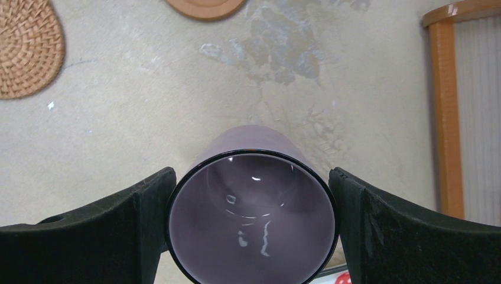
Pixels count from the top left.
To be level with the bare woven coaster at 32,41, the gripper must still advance 4.6in.
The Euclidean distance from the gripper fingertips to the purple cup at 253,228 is 1.7in.
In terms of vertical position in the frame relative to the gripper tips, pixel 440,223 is further down.
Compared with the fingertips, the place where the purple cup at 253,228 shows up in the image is lower.
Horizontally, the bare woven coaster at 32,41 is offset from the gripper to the left.
